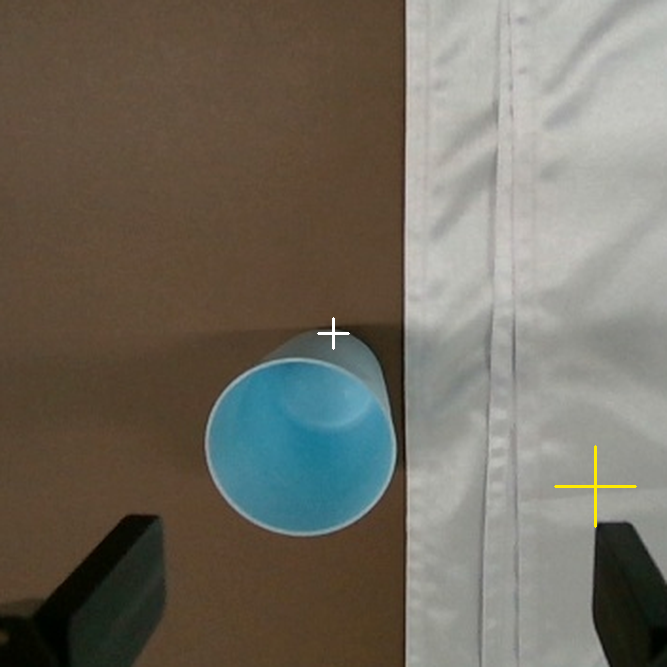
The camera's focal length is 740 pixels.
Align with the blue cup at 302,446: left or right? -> Left
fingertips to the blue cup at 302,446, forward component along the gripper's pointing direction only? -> Roughly 0.197 meters
